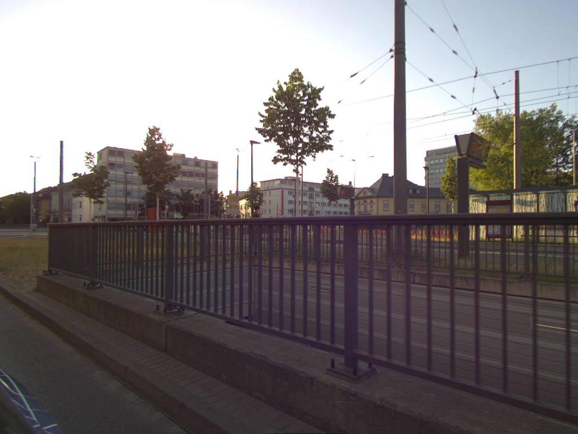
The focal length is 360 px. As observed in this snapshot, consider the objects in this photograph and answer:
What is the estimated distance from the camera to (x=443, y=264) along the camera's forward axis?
8.52 meters

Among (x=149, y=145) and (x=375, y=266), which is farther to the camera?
(x=149, y=145)

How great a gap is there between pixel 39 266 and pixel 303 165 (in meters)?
9.19

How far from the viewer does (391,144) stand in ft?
31.1

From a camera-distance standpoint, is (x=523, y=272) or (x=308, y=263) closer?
(x=523, y=272)

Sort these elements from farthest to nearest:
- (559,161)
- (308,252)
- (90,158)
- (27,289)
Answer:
(559,161) > (90,158) > (308,252) > (27,289)

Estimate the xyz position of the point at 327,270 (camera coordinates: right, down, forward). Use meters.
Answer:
(0.98, 1.31, 9.01)

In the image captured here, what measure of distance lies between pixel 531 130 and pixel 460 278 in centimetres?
6147

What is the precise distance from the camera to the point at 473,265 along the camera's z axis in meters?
7.77

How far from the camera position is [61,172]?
3217 cm

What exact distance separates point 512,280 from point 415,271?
187cm

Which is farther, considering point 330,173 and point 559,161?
point 559,161

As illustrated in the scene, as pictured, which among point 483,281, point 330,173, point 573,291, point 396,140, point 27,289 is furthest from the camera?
point 330,173

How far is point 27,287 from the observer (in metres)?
8.43

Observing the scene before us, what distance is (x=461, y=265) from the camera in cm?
832

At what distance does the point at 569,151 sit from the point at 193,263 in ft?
237

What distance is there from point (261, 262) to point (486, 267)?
6.05 meters

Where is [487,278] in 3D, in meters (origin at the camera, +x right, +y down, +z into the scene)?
(3.66, 1.10, 6.48)

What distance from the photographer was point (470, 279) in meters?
6.60

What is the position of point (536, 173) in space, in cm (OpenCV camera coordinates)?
(4522, -776, 6357)

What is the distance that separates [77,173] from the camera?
25476 mm

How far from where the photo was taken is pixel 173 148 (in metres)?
19.2

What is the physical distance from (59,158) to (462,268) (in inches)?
1357
